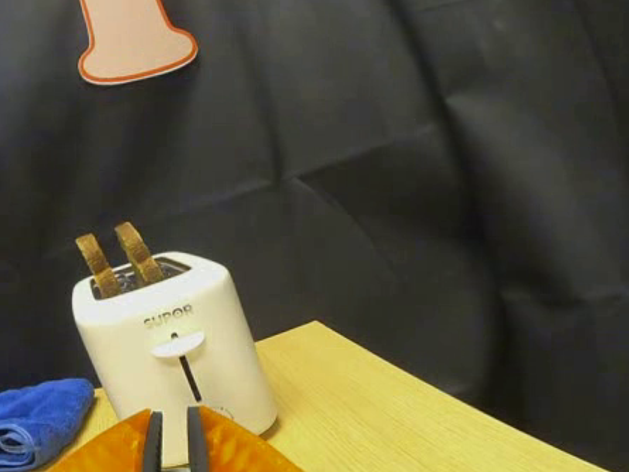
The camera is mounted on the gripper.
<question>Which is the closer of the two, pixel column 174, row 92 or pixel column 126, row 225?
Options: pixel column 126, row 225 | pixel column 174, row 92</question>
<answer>pixel column 126, row 225</answer>
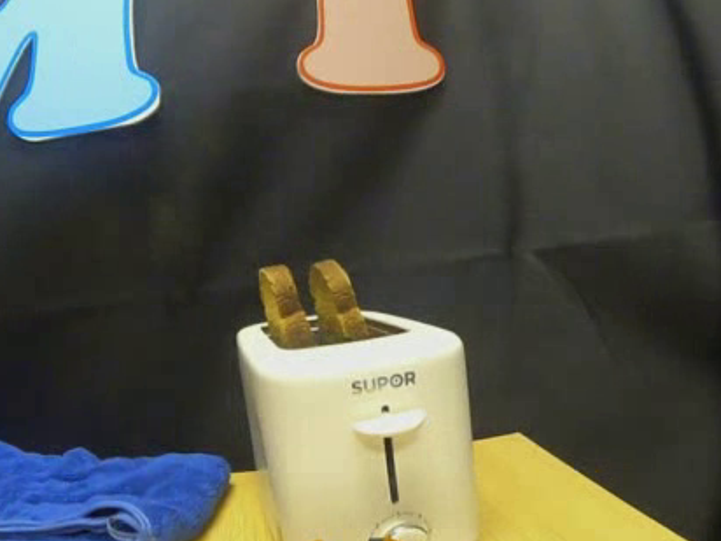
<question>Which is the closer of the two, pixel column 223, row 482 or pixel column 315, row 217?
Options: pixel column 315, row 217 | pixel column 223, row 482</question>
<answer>pixel column 223, row 482</answer>
